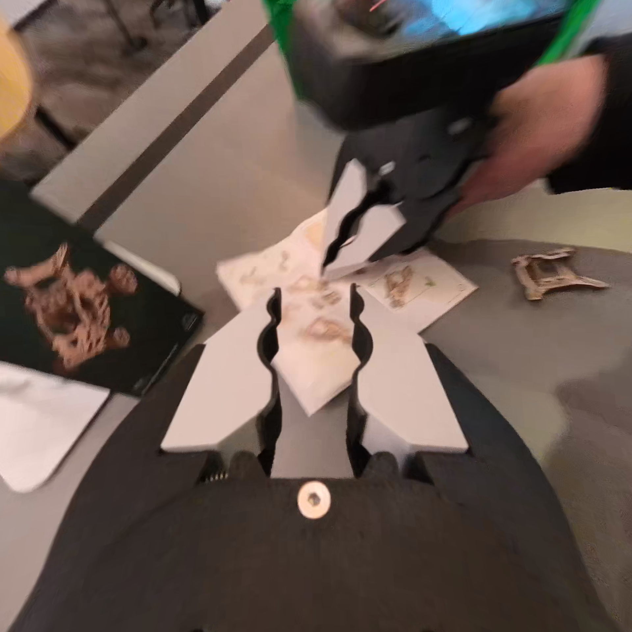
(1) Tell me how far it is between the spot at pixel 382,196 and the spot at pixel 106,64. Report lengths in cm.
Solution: 326.3 cm
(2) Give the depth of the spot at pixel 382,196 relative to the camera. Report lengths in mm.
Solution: 199 mm
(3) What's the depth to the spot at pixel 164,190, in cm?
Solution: 35.1 cm
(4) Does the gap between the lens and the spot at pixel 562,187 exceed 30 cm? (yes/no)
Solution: no
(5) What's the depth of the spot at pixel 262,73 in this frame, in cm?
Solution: 41.8 cm
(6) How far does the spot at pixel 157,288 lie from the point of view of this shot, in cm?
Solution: 21.5 cm
